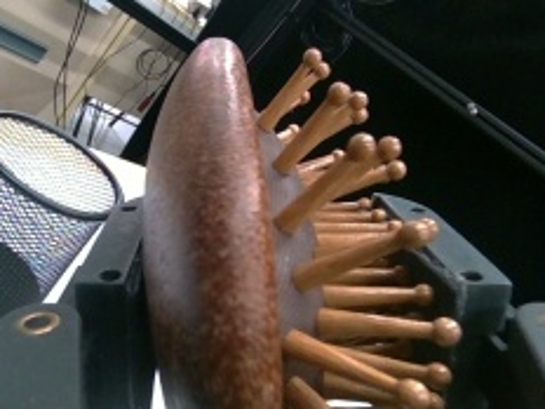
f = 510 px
Q: How far away from the viewer does the point at (214, 24) sit? Use a full sentence.
A: Measured from the camera, the point at (214, 24) is 146.7 centimetres away.
Q: Does the point at (492, 15) appear closer to the camera than the hairbrush @ (236, 313) in this picture? Write 1 for yes and 0 for no.
A: 0
Q: Distance from camera to the point at (459, 146): does it exceed 300 centimetres? Write 1 for yes and 0 for no.
A: 0
Q: Based on this photo, what's the distance between the point at (459, 146) and the hairbrush @ (236, 313)? Use a full sentence.
A: Going straight from the point at (459, 146) to the hairbrush @ (236, 313) covers 132.4 centimetres.
Q: Distance of the point at (539, 332) from the lens? Use a full sentence.
A: From the viewpoint of this photo, the point at (539, 332) is 7.3 centimetres away.
Q: Is the point at (17, 287) or the point at (449, 104) the nearer one? Use a full sentence.
A: Of the point at (17, 287) and the point at (449, 104), the shallower in depth is the point at (17, 287).
